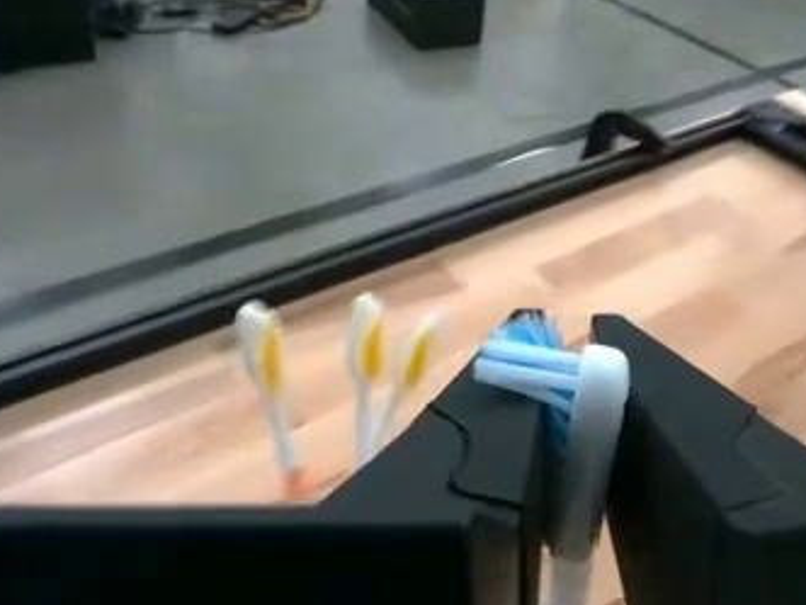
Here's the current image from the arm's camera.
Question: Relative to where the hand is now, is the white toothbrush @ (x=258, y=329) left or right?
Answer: Left, as far as I can tell.

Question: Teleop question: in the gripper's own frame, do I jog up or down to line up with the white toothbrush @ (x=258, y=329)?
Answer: Shift down.

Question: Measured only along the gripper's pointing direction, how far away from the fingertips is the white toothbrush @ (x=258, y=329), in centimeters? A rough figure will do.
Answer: About 14 centimeters along the axis.

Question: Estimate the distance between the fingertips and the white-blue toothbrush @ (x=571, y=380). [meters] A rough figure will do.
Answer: 0.03 meters, roughly.

